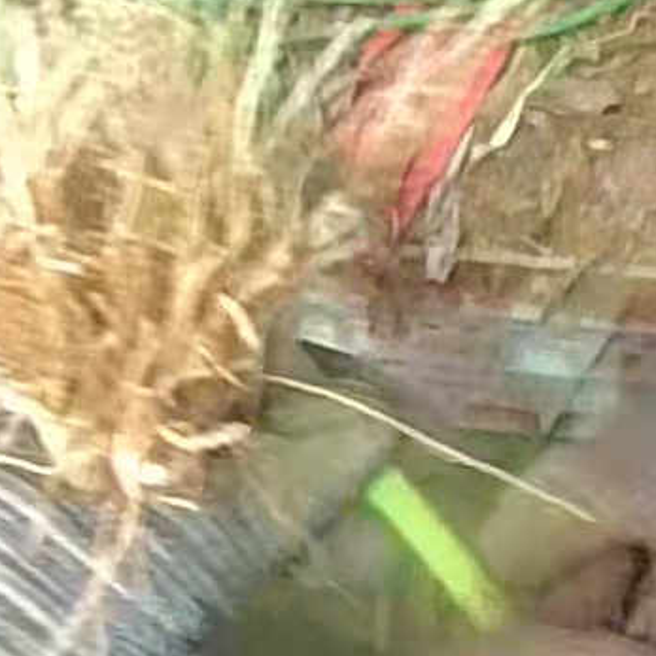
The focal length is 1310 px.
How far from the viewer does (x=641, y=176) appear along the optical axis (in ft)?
1.471

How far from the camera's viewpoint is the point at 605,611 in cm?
26.4

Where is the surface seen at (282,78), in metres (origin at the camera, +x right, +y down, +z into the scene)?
(-0.016, -0.090, 0.469)

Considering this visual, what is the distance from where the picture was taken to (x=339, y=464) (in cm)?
23.2

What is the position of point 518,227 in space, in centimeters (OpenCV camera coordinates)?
(6.6, -3.5, 45.0)

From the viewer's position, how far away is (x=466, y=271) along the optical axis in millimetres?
451

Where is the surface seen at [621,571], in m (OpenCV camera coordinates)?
(0.059, 0.049, 0.264)

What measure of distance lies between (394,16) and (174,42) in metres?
0.080

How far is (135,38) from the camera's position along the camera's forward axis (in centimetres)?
47.2

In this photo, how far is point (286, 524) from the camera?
229mm

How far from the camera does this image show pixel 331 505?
23.4 centimetres

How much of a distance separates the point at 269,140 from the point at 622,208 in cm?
12.7

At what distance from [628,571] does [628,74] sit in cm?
24.1

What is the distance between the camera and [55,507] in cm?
21.5

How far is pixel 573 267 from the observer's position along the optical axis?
44.5 cm
